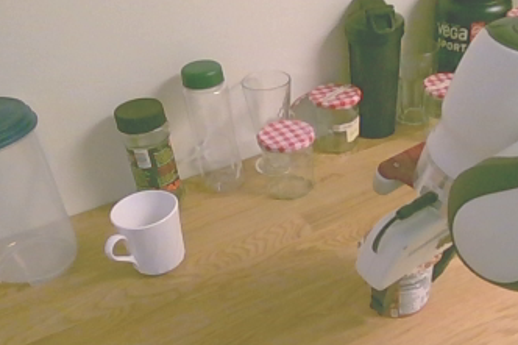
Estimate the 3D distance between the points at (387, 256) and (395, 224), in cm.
3.3
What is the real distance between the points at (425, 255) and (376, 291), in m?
0.084
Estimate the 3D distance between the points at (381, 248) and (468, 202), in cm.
15.1
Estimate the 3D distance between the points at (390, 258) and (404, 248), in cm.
1.5
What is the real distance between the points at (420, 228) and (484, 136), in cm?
10.6
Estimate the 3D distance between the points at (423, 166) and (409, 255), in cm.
8.4
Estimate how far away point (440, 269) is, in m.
0.722
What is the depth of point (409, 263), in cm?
59.1
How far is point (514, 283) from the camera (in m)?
0.418
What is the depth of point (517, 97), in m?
0.459
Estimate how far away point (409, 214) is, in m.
0.540
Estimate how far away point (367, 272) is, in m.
0.580
